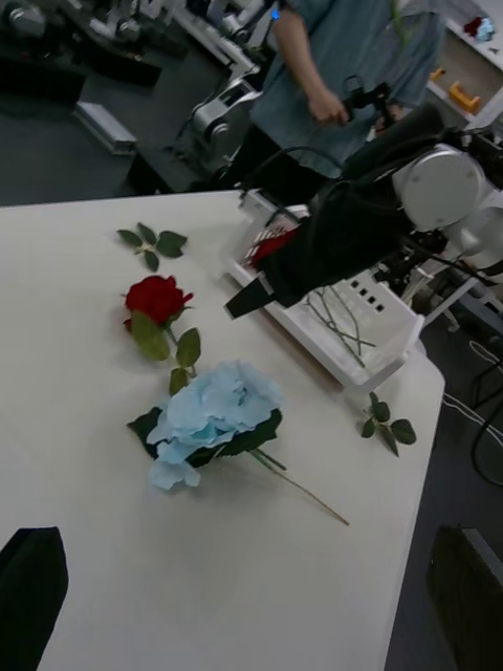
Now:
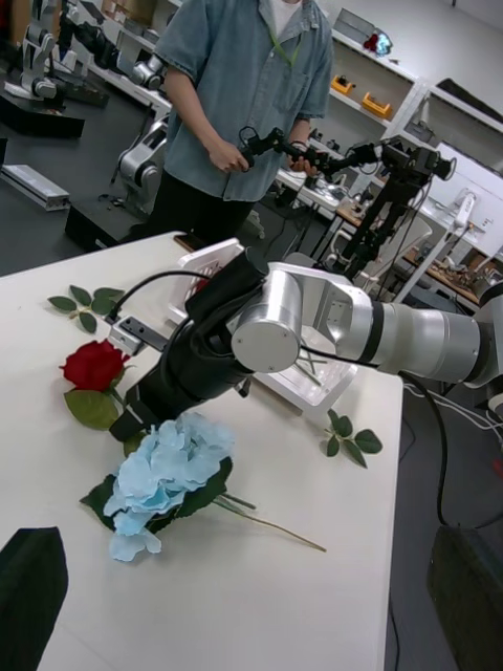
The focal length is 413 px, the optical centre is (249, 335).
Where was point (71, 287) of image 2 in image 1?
[139, 224]
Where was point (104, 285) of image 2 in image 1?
[169, 229]
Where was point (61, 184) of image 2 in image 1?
[130, 129]
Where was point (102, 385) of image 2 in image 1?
[160, 319]
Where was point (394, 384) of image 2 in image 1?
[436, 382]
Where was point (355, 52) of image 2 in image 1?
[452, 35]
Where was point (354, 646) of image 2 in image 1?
[364, 618]
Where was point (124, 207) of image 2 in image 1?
[187, 162]
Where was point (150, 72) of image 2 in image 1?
[238, 26]
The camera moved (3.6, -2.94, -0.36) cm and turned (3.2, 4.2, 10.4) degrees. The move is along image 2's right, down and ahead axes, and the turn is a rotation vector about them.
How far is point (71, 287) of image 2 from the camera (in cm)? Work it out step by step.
Match in image 1: (139, 224)
Lens distortion: small
Corrected for the turn = (139, 224) rotated by (-3.2, -4.2, -10.4) degrees = (91, 270)
Shift in x = 91 − 71 = 20 px
Pixels from centre = 91 − 249 = -158 px
Depth = (focal length × move right − pixels from centre × move ahead) ÷ shift = (413 × 3.6 − (-158) × (-0.36)) ÷ 20 = (1486.8 − 56.88) ÷ 20 = 1429.92 ÷ 20 = 71.5 cm
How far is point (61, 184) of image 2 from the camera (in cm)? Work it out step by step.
Match in image 1: (130, 129)
Lens distortion: small
Corrected for the turn = (130, 129) rotated by (-3.2, -4.2, -10.4) degrees = (66, 179)
Shift in x = 66 − 61 = 5 px, too small to triangulate
Depth ≈ 284.8 cm
